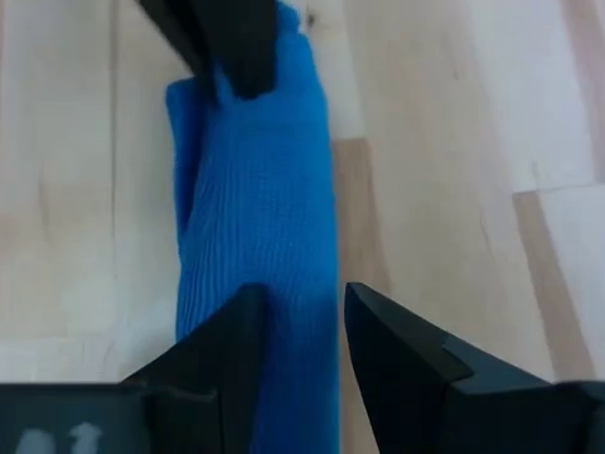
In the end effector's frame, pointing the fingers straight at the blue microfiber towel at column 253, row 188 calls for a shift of 0.013m to the left and 0.026m up.
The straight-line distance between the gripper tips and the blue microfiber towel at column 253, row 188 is 0.035m.
